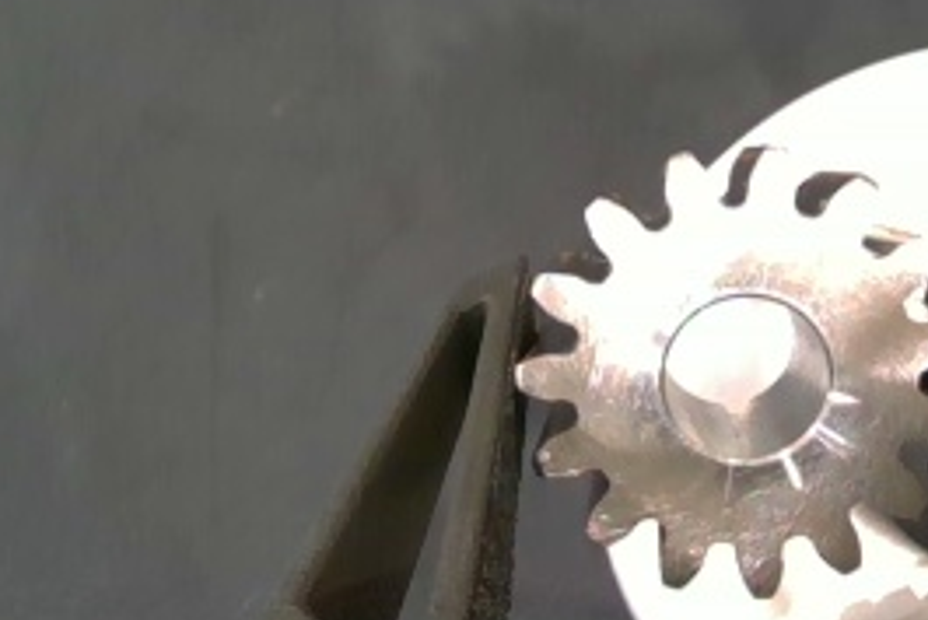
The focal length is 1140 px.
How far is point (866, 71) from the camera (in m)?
0.208
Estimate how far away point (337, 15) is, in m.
0.206
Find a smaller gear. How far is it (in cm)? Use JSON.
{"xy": [744, 411], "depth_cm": 10.6}
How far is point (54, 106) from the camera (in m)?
0.204
